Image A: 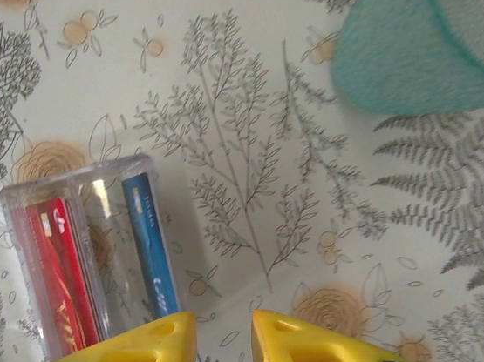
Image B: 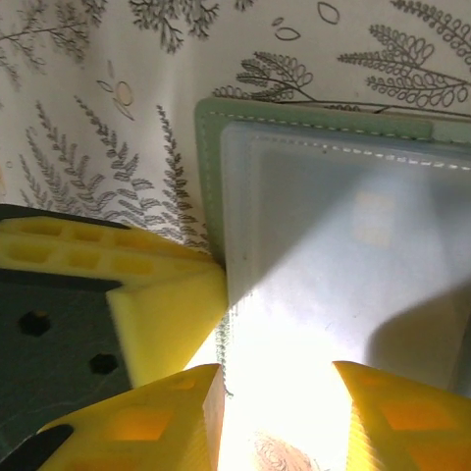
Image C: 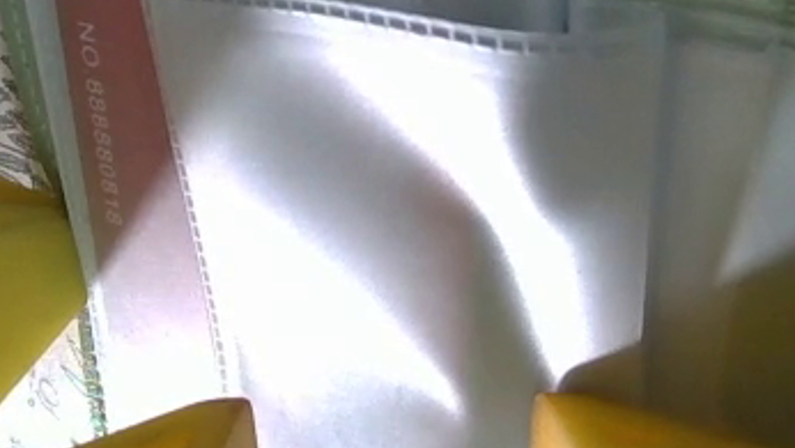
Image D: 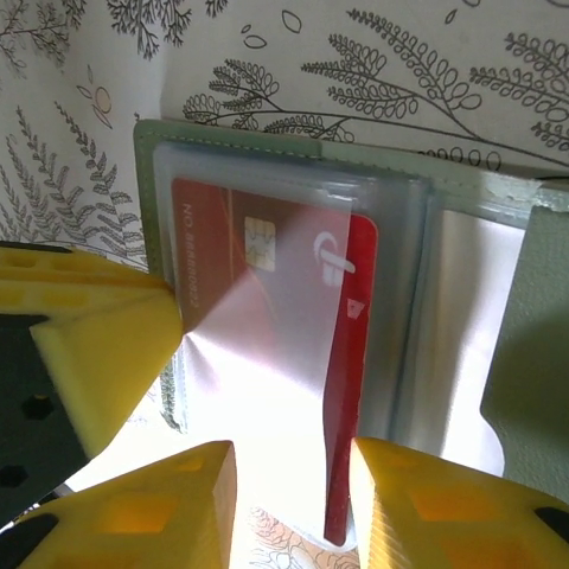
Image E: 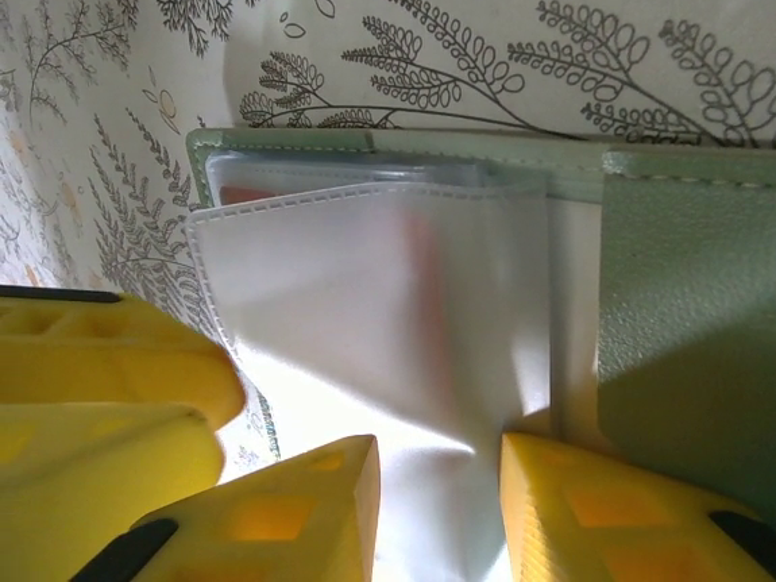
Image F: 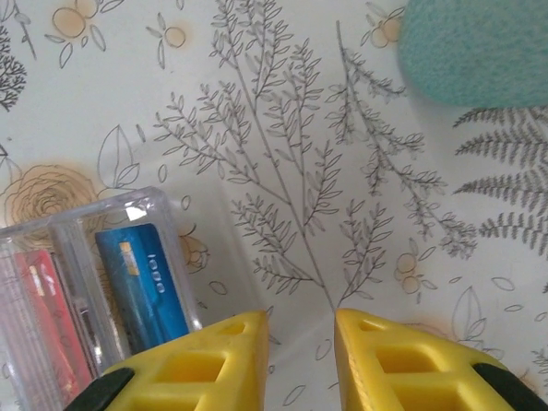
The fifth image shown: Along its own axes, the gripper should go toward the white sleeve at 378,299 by 0.011 meters to the left and 0.028 meters up.
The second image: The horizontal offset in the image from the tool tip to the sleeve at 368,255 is 0.019 meters to the right.
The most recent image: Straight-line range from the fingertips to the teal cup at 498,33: 0.089 meters.
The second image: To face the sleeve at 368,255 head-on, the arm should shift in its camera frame up.
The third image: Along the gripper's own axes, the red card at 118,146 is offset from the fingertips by 0.036 meters to the left, 0.017 meters up and 0.033 meters forward.
